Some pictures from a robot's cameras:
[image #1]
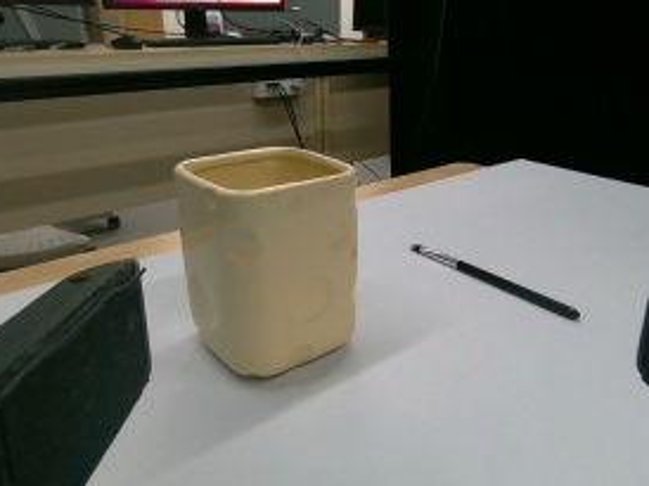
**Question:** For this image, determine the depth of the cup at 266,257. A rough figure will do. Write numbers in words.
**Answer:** Twenty-five centimetres.

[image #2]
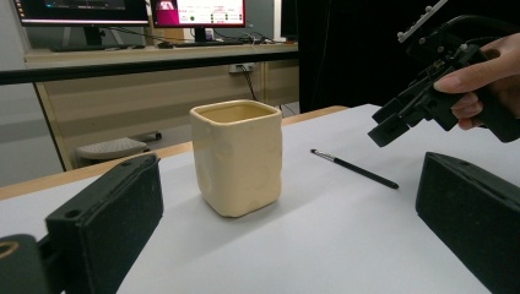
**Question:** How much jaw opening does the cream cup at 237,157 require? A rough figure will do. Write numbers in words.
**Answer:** Nine centimetres.

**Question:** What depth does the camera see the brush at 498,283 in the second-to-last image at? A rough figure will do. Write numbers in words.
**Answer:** Thirty-eight centimetres.

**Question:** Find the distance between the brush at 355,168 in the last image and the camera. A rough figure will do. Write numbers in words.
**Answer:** Thirty-eight centimetres.

